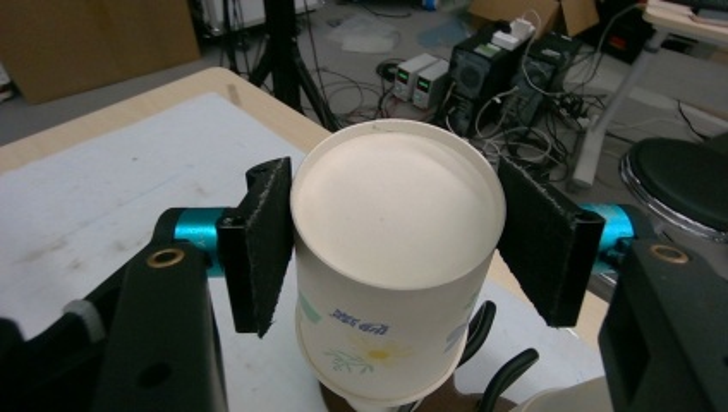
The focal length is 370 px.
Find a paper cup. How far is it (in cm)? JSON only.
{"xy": [397, 203], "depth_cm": 9.6}
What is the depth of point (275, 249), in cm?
8.9
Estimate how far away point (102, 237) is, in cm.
36.9
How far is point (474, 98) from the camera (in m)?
1.455
